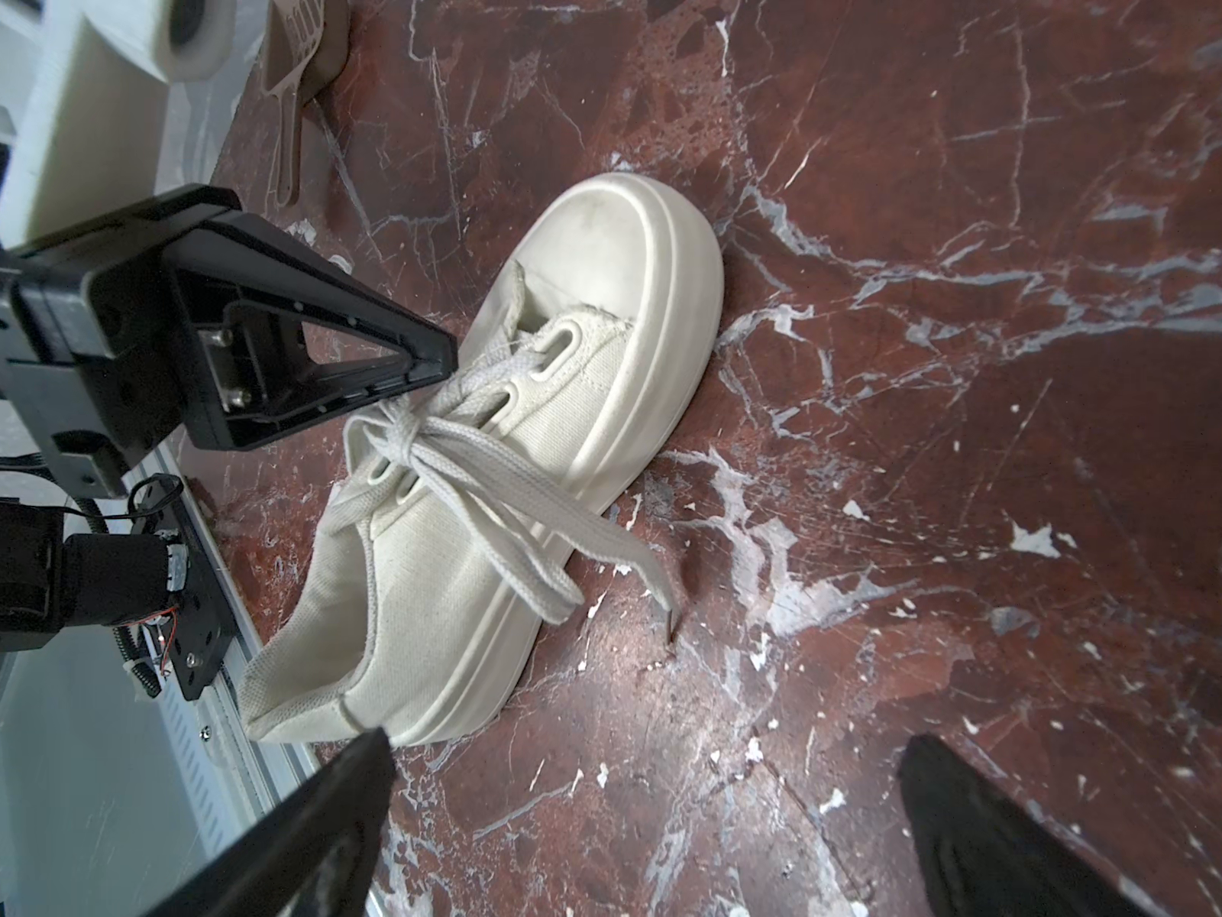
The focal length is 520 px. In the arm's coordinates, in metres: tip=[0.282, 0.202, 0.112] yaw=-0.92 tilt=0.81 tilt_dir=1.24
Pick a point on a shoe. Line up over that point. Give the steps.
Shoe: at (486, 475)
Going straight down, the gripper lands at: (784, 661)
Gap right in the image ≈ -0.078 m
Gap up in the image ≈ 0.061 m
Image right, in the arm's axes = (cos(yaw), sin(yaw)) = (cos(-0.92), sin(-0.92)) = (0.606, -0.796)
Image up, in the arm's axes = (-sin(yaw), cos(yaw)) = (0.796, 0.606)
Move = gap right × image right + gap up × image up = -0.078 × (0.606, -0.796) + 0.061 × (0.796, 0.606) = (0.001, 0.099) m
New position = tip + move = (0.282, 0.202) + (0.001, 0.099) = (0.283, 0.301) m
Distance to move = √(0.001² + 0.099²) = 0.099 m
Lined up before moving (within 0.02 m)? 0.099 ≥ 0.02, so no
